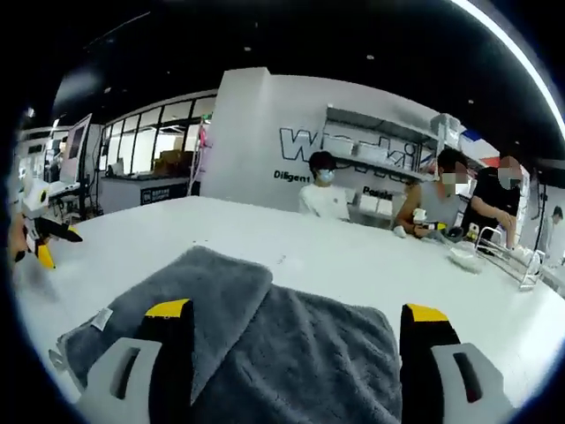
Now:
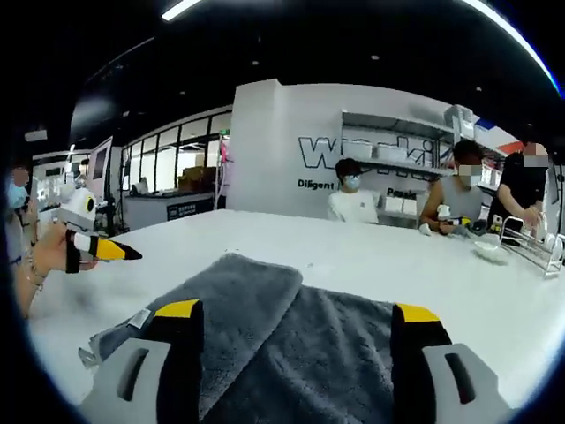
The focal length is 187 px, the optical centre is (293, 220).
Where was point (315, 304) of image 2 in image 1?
[285, 305]
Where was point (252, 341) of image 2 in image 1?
[217, 347]
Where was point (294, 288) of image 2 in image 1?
[263, 287]
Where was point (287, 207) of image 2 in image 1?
[261, 197]
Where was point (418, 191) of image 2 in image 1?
[394, 192]
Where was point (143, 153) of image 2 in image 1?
[123, 132]
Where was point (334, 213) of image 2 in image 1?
[306, 206]
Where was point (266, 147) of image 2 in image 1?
[245, 134]
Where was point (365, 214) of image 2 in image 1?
[338, 209]
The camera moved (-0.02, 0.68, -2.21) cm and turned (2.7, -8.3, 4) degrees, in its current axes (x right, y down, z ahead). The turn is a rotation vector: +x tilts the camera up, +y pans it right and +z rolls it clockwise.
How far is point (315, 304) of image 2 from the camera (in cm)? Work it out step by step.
Same point in image 1: (285, 305)
Lens distortion: too large to triangulate
Depth by eye ≈ 26.7 cm
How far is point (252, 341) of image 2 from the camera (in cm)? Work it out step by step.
Same point in image 1: (217, 347)
Lens distortion: too large to triangulate
Depth by eye ≈ 18.3 cm
